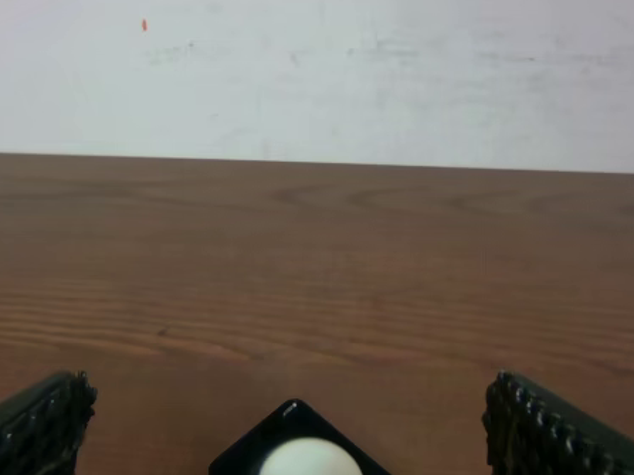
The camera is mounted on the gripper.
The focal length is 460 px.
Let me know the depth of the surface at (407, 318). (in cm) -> 36.4
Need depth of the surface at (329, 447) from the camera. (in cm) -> 25.7
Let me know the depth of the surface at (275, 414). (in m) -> 0.274
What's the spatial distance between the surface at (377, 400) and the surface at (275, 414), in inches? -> 2.6
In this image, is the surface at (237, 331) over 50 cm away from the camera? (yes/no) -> no
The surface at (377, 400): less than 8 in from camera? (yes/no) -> no
